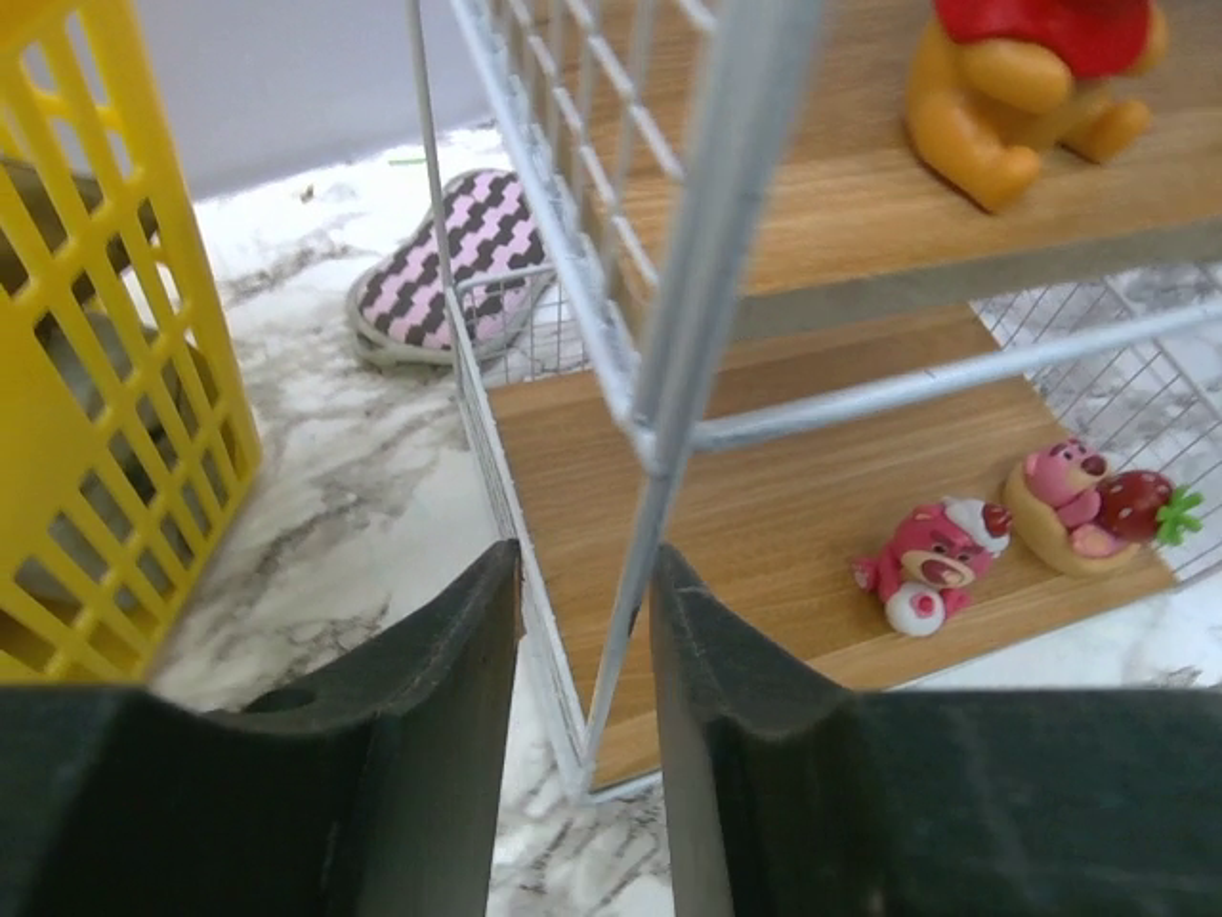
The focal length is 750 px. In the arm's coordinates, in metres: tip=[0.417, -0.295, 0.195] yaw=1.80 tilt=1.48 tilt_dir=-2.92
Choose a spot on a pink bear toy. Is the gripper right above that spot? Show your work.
Pink bear toy: at (1062, 472)
Spot straight below the gripper: (584, 562)
Error right in the picture ≈ 0.218 m
Error up in the picture ≈ 0.117 m
Picture right, in the arm's axes = (cos(yaw), sin(yaw)) = (cos(1.80), sin(1.80)) = (-0.227, 0.974)
Picture up, in the arm's axes = (-sin(yaw), cos(yaw)) = (-0.974, -0.227)
Move = error right × picture right + error up × picture up = 0.218 × (-0.227, 0.974) + 0.117 × (-0.974, -0.227) = (-0.163, 0.186) m
Goal = tip + move = (0.417, -0.295) + (-0.163, 0.186) = (0.254, -0.109) m
Length of the move = √((-0.163)² + 0.186²) = 0.247 m
Lined up (within 0.02 m)? 0.247 ≥ 0.02, so no
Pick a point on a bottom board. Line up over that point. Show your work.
Bottom board: at (774, 516)
Spot straight below the gripper: (584, 562)
Error right in the picture ≈ 0.094 m
Error up in the picture ≈ 0.108 m
Picture right, in the arm's axes = (cos(yaw), sin(yaw)) = (cos(1.80), sin(1.80)) = (-0.227, 0.974)
Picture up, in the arm's axes = (-sin(yaw), cos(yaw)) = (-0.974, -0.227)
Move = error right × picture right + error up × picture up = 0.094 × (-0.227, 0.974) + 0.108 × (-0.974, -0.227) = (-0.127, 0.067) m
Goal = tip + move = (0.417, -0.295) + (-0.127, 0.067) = (0.290, -0.228) m
Length of the move = √((-0.127)² + 0.067²) = 0.144 m
Lined up before moving (within 0.02 m)? 0.144 ≥ 0.02, so no
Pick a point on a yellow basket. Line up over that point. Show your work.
Yellow basket: at (128, 457)
Spot straight below the gripper: (584, 562)
Error right in the picture ≈ -0.144 m
Error up in the picture ≈ 0.070 m
Picture right, in the arm's axes = (cos(yaw), sin(yaw)) = (cos(1.80), sin(1.80)) = (-0.227, 0.974)
Picture up, in the arm's axes = (-sin(yaw), cos(yaw)) = (-0.974, -0.227)
Move = error right × picture right + error up × picture up = -0.144 × (-0.227, 0.974) + 0.070 × (-0.974, -0.227) = (-0.035, -0.156) m
Goal = tip + move = (0.417, -0.295) + (-0.035, -0.156) = (0.382, -0.451) m
Length of the move = √((-0.035)² + (-0.156)²) = 0.160 m
Lined up before moving (within 0.02 m)? 0.160 ≥ 0.02, so no
